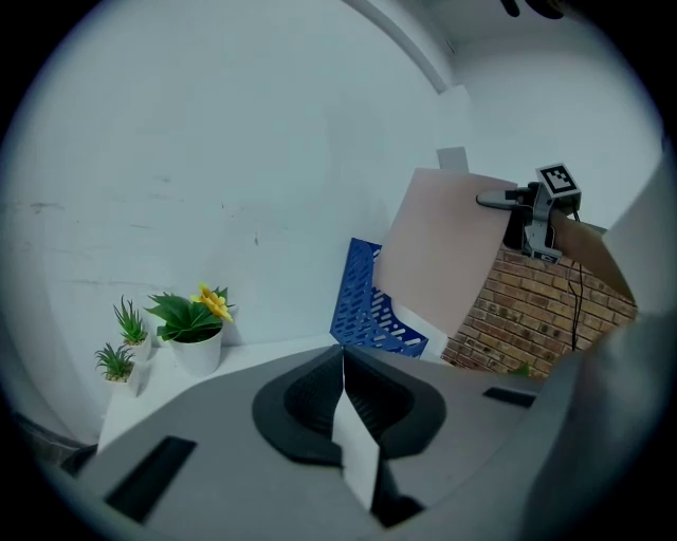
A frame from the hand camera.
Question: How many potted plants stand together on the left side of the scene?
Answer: Three potted plants.

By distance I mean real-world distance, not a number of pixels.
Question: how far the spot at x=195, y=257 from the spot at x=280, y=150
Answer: The spot at x=195, y=257 and the spot at x=280, y=150 are 0.279 m apart.

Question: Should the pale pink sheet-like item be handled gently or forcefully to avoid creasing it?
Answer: Gently

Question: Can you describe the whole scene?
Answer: A fisheye view looks past a gripper's dark jaws towards a white surface against a pale, scuffed wall. Potted plants, one with a yellow flower, stand on the left, and a blue slotted holder stands near the middle. On the right, a hand-operated gripper with a square black-and-white marker holds a pale pink sheet-like item in front of a brick-patterned area.

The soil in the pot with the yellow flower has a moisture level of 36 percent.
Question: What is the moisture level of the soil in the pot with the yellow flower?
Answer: The soil's moisture level is 36 percent.

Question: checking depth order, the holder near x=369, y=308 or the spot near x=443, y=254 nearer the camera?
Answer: In this photo, of the holder near x=369, y=308 and the spot near x=443, y=254, the one closer to the camera is the spot near x=443, y=254.

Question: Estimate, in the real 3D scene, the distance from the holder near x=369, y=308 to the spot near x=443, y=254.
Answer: The segment joining the holder near x=369, y=308 and the spot near x=443, y=254 has a length of 0.198 m.

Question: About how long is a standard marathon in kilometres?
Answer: A standard marathon is about 42.2 kilometres long.

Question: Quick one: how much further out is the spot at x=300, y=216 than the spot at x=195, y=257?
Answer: Depth-wise, the spot at x=300, y=216 exceeds the spot at x=195, y=257 by 0.106 m.

